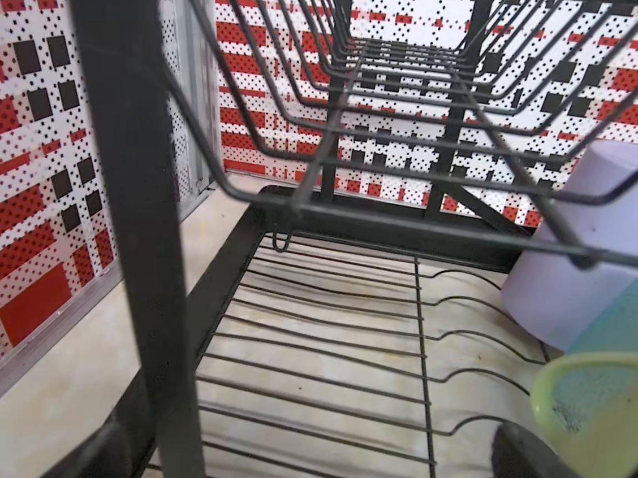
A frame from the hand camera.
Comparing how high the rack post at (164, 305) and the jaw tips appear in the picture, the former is higher.
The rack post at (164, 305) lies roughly 5.1 centimetres from the fingertips.
